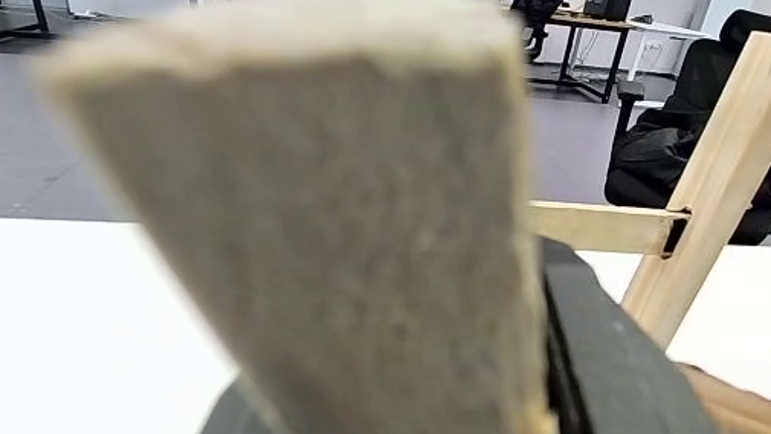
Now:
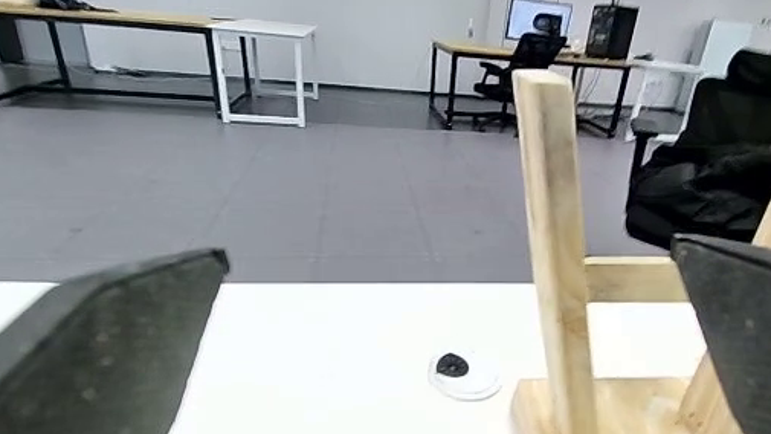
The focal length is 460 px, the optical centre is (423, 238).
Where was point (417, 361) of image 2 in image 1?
hidden
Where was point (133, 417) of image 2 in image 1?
on the gripper
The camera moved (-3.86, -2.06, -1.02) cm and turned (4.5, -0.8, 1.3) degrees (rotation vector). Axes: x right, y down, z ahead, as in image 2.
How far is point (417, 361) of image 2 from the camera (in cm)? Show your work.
Match in image 1: hidden, so can't triangulate
Depth ≈ 40.1 cm
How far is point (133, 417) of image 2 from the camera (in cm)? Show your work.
Match in image 1: it moves with the camera, so can't triangulate
Depth ≈ 6.6 cm
